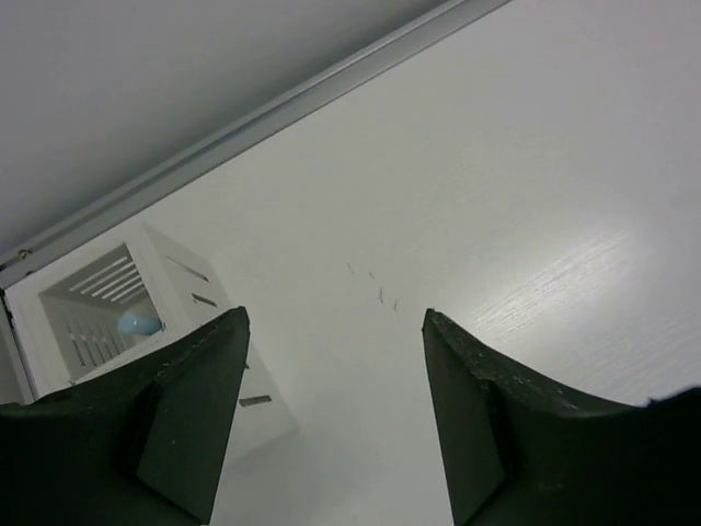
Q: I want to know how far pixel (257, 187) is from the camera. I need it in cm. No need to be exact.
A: Approx. 46 cm.
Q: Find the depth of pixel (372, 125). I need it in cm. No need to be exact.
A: Approx. 46 cm.
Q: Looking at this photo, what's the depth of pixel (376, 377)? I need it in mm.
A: Approx. 398 mm.
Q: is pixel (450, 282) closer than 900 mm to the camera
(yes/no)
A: Yes.
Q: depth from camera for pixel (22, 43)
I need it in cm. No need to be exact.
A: Approx. 34 cm.
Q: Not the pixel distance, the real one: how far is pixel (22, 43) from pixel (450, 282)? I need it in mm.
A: Approx. 412 mm.
